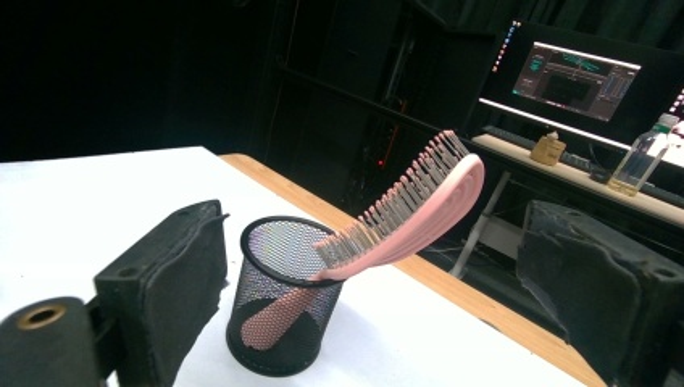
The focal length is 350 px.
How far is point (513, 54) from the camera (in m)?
1.42
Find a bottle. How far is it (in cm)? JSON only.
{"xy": [638, 165], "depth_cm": 104.8}
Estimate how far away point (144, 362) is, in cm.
6.1
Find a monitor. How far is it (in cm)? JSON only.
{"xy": [589, 84], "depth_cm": 131.8}
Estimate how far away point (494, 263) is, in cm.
195.3
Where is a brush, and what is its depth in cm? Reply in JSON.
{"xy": [428, 200], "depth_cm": 20.1}
